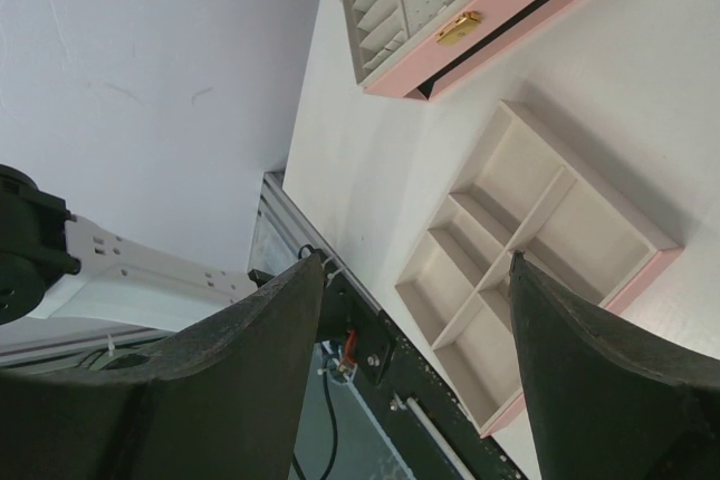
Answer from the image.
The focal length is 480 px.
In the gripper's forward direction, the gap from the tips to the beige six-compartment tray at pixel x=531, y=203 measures 16 cm.
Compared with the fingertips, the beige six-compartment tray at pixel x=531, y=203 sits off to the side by 9 cm to the right.
